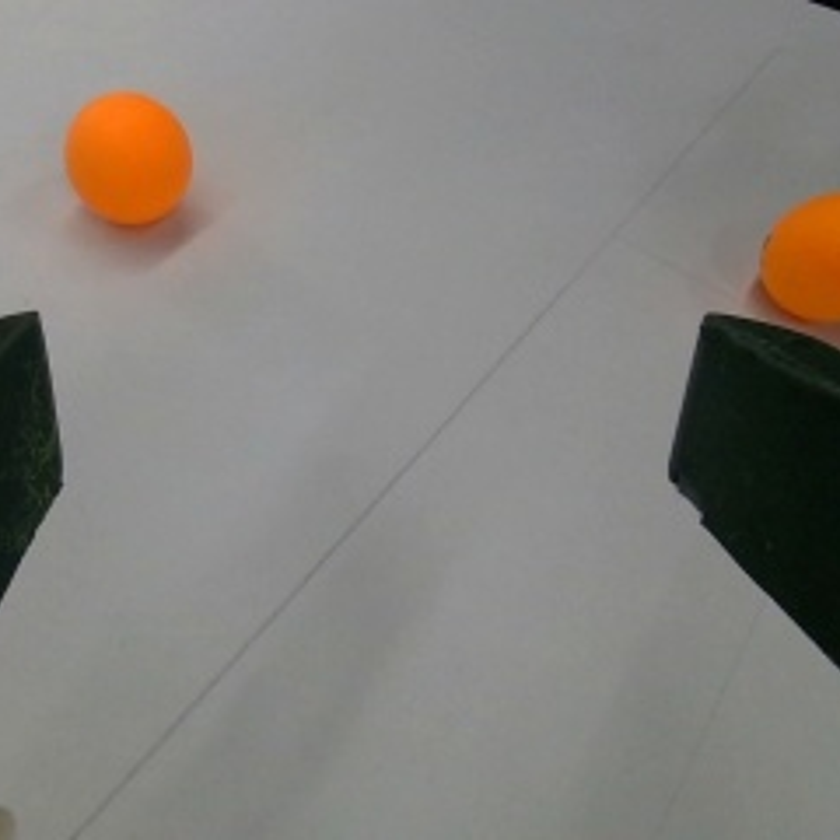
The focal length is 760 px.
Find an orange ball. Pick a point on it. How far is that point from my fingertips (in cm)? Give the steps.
Where the fingertips would meet: at (351, 387), depth ~ 10.8 cm
Orange ball: at (131, 159), depth ~ 22.7 cm
Ahead = object depth - fingertip depth = 22.7 - 10.8 = 11.9 cm
Right of the fingertips ~ -6.1 cm
Down from the fingertips ~ -7.4 cm
Distance = sqrt(ahead**2 + right**2 + down**2) = sqrt(11.9**2 + (-6.1)**2 + (-7.4)**2) = 15.3 cm
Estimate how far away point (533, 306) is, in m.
0.247
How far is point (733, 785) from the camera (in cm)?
16.3
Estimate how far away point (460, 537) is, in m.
0.195
